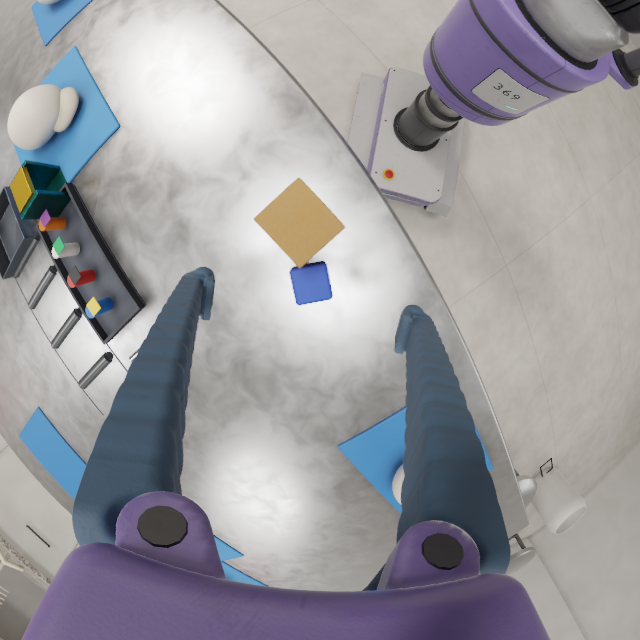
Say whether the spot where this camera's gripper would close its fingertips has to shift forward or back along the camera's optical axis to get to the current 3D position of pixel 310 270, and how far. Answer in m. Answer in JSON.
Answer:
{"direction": "forward", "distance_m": 0.148}

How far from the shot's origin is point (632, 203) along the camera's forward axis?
4.013 feet

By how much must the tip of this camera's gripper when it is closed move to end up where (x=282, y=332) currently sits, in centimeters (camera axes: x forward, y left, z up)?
(22.1, 5.3, -3.5)

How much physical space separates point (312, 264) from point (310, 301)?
0.189ft

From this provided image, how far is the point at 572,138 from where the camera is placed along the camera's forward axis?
44.42 inches

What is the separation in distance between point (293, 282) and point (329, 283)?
0.056m

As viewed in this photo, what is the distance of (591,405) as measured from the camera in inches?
65.88

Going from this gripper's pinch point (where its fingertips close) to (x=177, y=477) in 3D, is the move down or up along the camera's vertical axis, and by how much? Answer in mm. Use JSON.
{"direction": "down", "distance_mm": 57}

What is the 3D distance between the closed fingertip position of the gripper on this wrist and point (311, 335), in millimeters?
227

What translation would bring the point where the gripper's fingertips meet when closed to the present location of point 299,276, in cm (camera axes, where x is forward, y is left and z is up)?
(15.0, 1.8, 5.3)

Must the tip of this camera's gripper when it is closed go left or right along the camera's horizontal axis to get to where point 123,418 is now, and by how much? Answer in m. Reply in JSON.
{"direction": "left", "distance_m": 0.042}

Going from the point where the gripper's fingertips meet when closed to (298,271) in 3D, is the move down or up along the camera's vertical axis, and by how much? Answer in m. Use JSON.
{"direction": "up", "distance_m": 0.061}

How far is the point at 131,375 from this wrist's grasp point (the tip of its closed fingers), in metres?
0.223

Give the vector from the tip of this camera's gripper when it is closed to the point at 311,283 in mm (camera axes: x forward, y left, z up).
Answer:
(153, 0, 43)

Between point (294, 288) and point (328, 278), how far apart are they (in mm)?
55

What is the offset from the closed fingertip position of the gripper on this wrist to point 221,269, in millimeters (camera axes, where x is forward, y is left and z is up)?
(187, 156, 74)

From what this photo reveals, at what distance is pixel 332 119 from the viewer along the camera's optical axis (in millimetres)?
1145

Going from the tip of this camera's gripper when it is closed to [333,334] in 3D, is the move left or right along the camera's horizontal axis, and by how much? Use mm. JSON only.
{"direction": "right", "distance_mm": 37}

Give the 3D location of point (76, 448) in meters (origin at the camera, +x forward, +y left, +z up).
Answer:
(0.604, 0.706, -0.373)

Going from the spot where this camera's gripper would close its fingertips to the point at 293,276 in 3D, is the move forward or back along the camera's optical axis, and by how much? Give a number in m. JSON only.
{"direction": "forward", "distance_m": 0.149}
